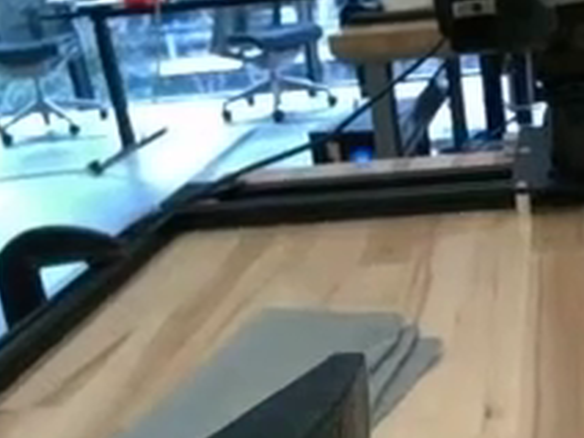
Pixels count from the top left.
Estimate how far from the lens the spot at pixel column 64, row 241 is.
74.5 centimetres
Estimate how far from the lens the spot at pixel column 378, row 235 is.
74.0 centimetres
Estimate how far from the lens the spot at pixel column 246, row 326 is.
57.8 centimetres
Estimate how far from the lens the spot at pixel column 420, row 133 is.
232.9 centimetres
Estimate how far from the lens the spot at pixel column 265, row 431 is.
8.3 centimetres
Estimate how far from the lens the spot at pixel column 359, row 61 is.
202.8 centimetres
